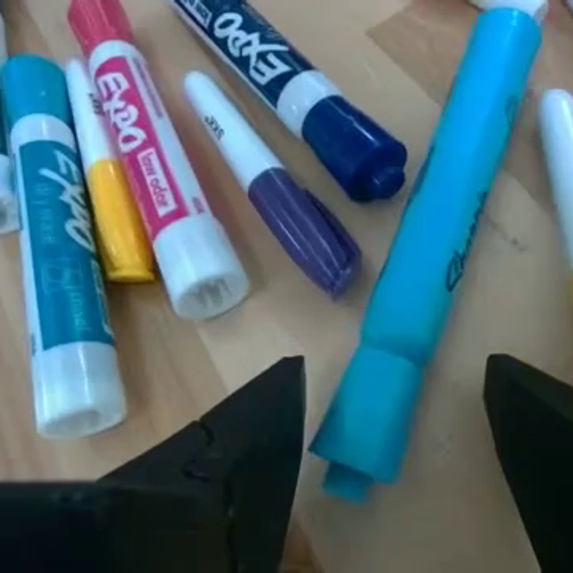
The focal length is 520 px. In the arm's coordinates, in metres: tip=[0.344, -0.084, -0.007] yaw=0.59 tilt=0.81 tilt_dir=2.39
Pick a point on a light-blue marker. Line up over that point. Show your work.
Light-blue marker: pixel (438, 239)
Spot straight below the gripper: (401, 381)
Gap right in the picture ~ 0.010 m
Gap up in the picture ~ 0.028 m
Picture right, in the arm's axes = (cos(yaw), sin(yaw)) = (cos(0.59), sin(0.59)) = (0.831, 0.556)
Picture up, in the arm's axes = (-sin(yaw), cos(yaw)) = (-0.556, 0.831)
Move = gap right * picture right + gap up * picture up = 0.010 * (0.831, 0.556) + 0.028 * (-0.556, 0.831) = (-0.007, 0.029) m
Goal = tip + move = (0.344, -0.084) + (-0.007, 0.029) = (0.337, -0.055) m
Length of the move = sqrt((-0.007)**2 + 0.029**2) = 0.030 m
Lined up before the move (within 0.02 m)? 0.030 >= 0.02, so no
